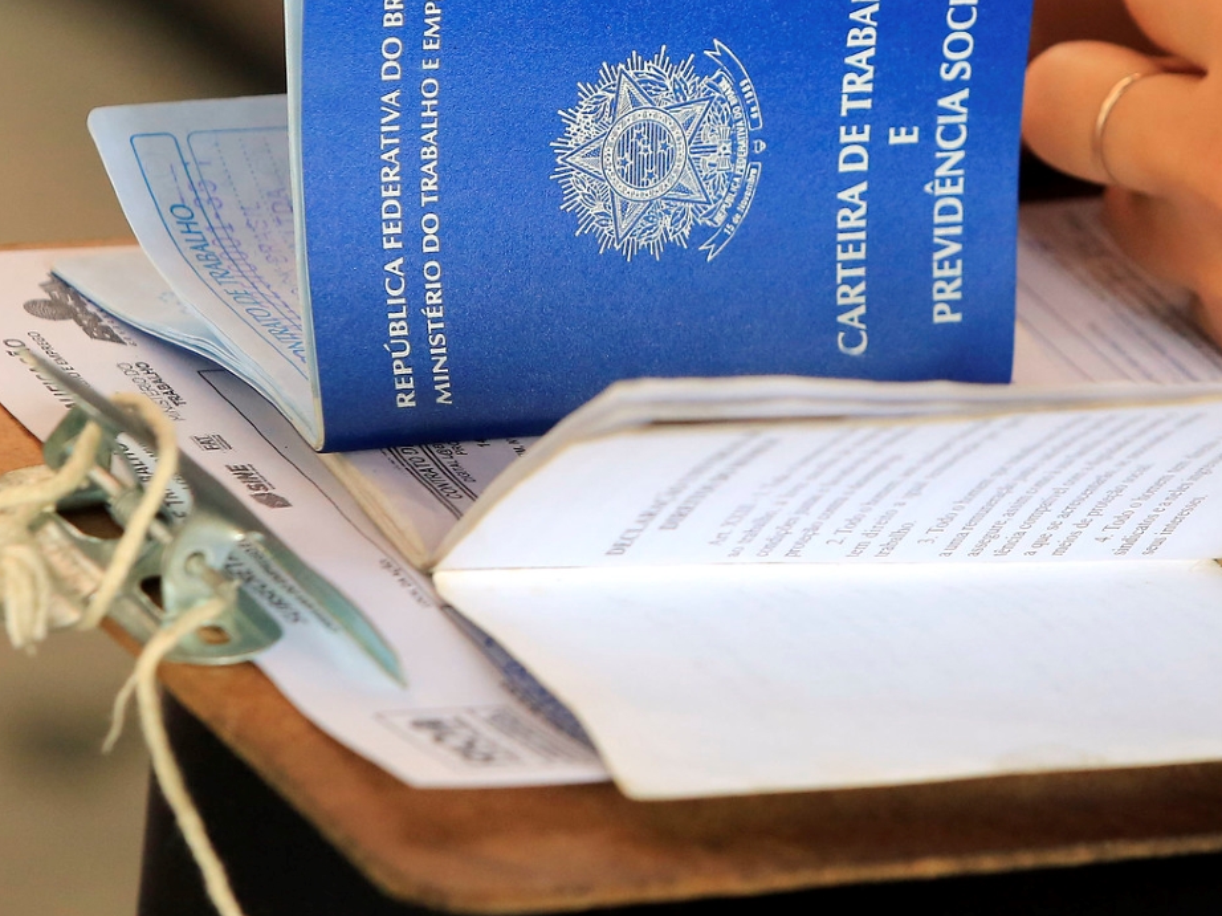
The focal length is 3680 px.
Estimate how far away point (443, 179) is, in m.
0.618
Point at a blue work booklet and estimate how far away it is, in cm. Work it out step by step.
Location: (609, 139)
Endpoints: (89, 292), (1029, 40)
Span in pixels = sqrt((1029 - 89)^2 + (292 - 40)^2) = 973 px
Real span ≈ 16.6 cm
Distance = focal length * real span / span in pixels = 3680 * 16.6 / 973 = 62.8 cm
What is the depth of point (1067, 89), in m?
0.725
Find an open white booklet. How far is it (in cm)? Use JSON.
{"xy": [924, 577], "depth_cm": 61.0}
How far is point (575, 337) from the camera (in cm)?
63.6
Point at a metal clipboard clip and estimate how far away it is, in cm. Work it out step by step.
Location: (174, 544)
Endpoints: (15, 355), (402, 682)
Span in pixels = sqrt((402 - 15)^2 + (682 - 355)^2) = 507 px
Real span ≈ 7.9 cm
Distance = focal length * real span / span in pixels = 3680 * 7.9 / 507 = 57.3 cm
